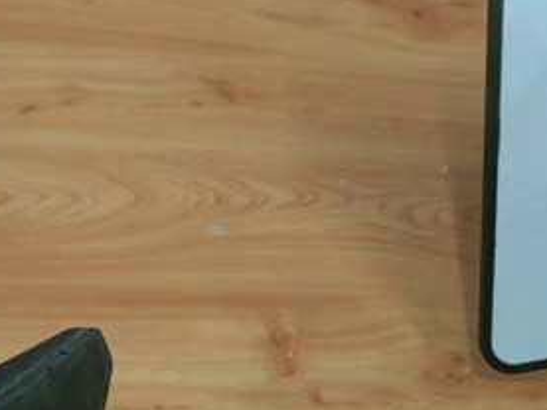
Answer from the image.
- distance from camera to the spot at [516, 401] (cm): 42.2
- the spot at [372, 328] range from camera (cm): 44.2
- the spot at [322, 209] distance from lens (cm): 48.7
- range the spot at [212, 247] to the spot at [372, 328] (cm): 9.6
- the spot at [212, 247] distance from lens (cm): 46.4
- shallower of the spot at [287, 399] and the spot at [299, 68]: spot at [287, 399]
- line length the spot at [299, 68] to the spot at [322, 209] (cm): 11.3
- camera-to-spot at [508, 245] distance (cm): 38.5
